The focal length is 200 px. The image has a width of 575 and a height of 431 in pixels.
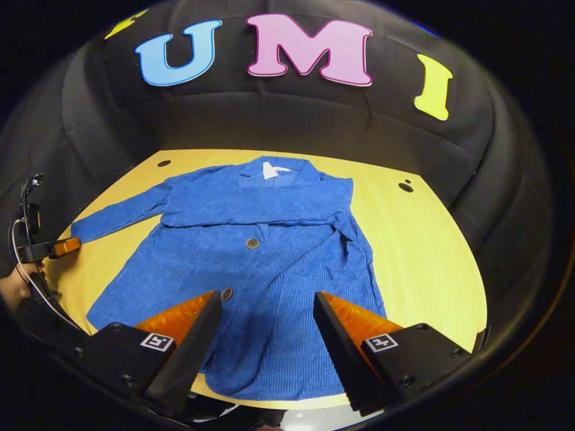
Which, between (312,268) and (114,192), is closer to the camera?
(312,268)

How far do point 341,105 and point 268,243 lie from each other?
0.509m

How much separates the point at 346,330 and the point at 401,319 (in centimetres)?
23.1

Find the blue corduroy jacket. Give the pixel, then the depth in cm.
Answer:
(257, 263), 28.2 cm

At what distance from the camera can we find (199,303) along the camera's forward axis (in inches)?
4.34

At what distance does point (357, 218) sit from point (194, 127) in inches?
25.39

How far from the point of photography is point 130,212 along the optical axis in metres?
0.355

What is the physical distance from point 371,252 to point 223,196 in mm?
335

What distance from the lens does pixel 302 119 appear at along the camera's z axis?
0.547 m

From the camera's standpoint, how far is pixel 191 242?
1.006 ft

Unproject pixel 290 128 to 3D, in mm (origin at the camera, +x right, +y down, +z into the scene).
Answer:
(20, -327, 582)

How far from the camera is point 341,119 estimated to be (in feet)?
1.728

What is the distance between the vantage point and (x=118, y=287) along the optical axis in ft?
0.657

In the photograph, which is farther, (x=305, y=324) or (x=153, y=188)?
(x=153, y=188)

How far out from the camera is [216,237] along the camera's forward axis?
12.68 inches

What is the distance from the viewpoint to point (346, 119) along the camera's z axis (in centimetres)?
52.4

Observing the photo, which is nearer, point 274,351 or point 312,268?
point 274,351

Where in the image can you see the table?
(431, 239)

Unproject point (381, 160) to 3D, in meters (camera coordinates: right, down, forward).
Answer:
(0.358, -0.232, 0.632)
